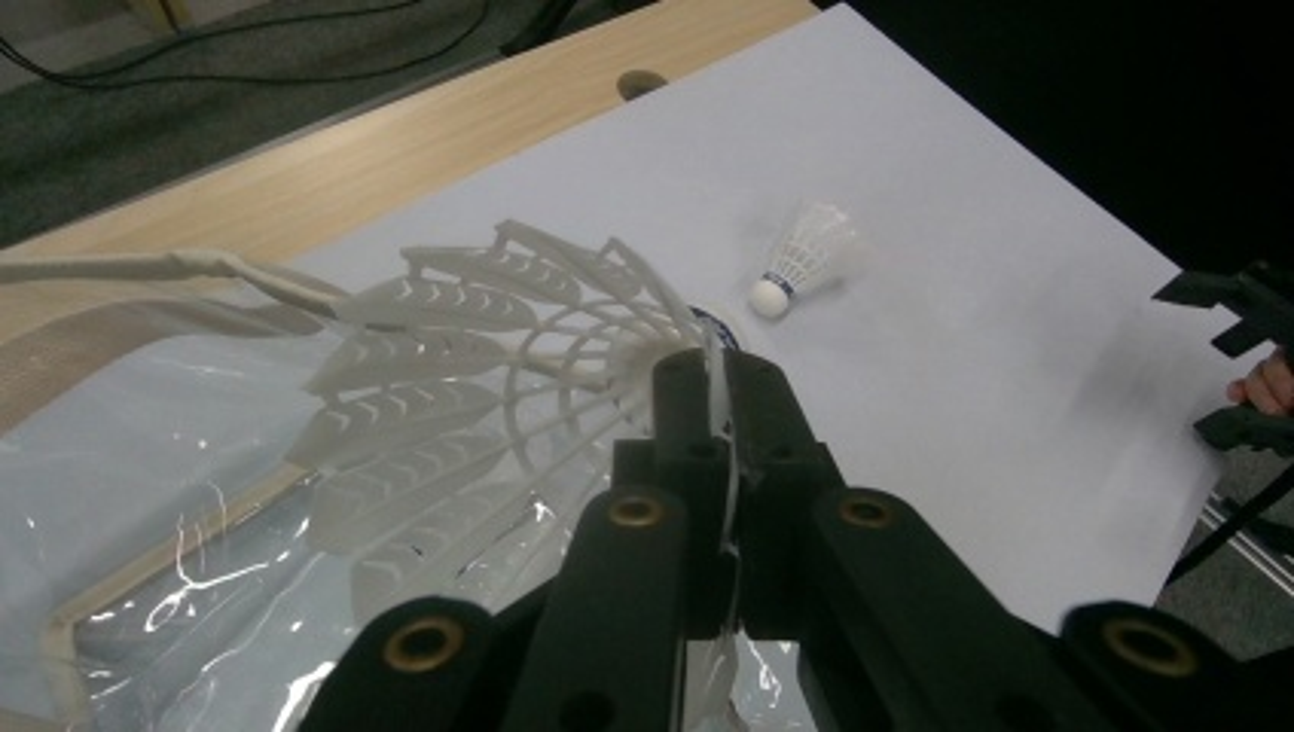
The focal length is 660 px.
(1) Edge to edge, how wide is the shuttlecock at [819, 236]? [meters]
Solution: 0.046 m
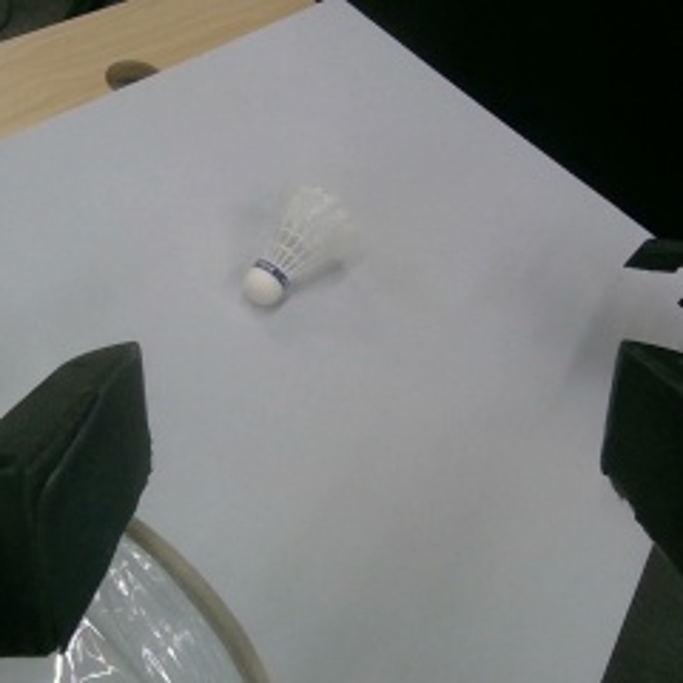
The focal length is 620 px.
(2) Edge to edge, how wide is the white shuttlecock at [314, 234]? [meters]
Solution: 0.040 m
